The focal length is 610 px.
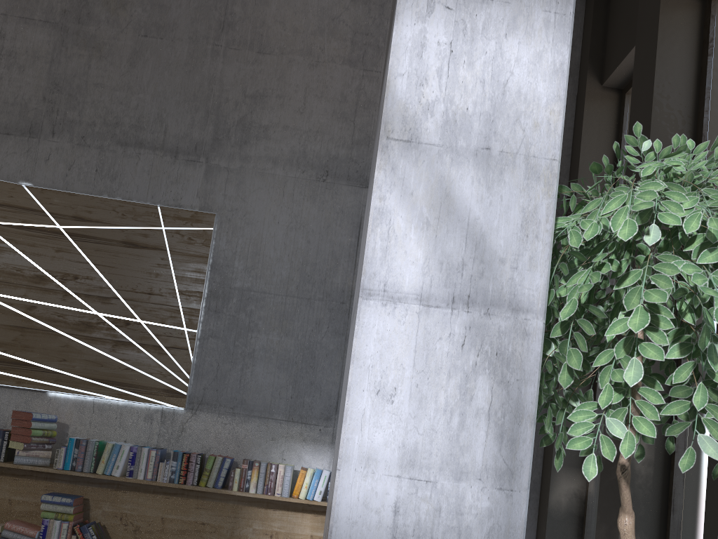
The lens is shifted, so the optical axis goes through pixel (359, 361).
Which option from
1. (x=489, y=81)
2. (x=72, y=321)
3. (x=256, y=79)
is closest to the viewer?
(x=489, y=81)

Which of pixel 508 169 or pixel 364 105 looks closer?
pixel 508 169

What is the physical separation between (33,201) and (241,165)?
1584mm

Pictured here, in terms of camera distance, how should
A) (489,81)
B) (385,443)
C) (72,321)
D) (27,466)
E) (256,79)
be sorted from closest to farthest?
(385,443) < (489,81) < (27,466) < (72,321) < (256,79)

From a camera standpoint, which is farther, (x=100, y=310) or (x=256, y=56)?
(x=256, y=56)

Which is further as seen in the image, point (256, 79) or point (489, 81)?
point (256, 79)

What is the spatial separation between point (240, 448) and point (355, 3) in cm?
370

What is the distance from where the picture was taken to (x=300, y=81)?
194 inches

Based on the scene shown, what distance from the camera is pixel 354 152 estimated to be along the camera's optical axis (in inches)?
193

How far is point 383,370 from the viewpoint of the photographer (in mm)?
1295

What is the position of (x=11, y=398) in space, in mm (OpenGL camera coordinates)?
(-2564, -271, -4538)

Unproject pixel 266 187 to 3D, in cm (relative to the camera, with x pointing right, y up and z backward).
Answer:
(-73, 137, -482)

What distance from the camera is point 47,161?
4.74 metres

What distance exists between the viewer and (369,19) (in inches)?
197

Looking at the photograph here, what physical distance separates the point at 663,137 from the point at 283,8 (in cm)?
314

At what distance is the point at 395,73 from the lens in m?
1.37

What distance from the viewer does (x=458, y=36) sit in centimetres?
138

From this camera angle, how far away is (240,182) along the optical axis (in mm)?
4812

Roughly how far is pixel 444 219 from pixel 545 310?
30 centimetres

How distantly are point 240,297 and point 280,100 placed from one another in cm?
162

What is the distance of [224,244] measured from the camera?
4.75 metres

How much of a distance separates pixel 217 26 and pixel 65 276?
233 cm

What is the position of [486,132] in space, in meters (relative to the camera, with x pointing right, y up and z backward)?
(0.28, 0.51, -1.36)
